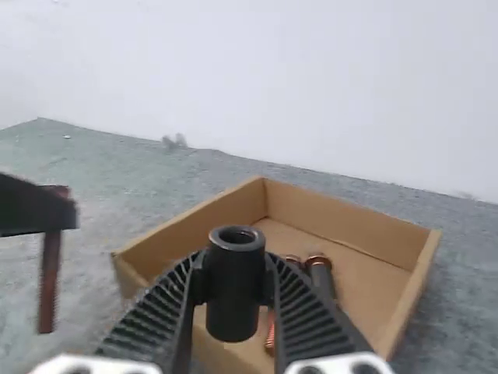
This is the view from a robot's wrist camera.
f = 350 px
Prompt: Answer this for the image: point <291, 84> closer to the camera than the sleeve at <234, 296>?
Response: No.

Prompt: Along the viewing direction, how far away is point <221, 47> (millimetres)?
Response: 413 mm.

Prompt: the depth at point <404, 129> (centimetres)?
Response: 36.1 cm.

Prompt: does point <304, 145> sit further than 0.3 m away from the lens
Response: Yes.

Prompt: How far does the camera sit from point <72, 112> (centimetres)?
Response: 57.8 cm.

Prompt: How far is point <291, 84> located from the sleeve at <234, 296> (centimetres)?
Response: 32.5 cm.

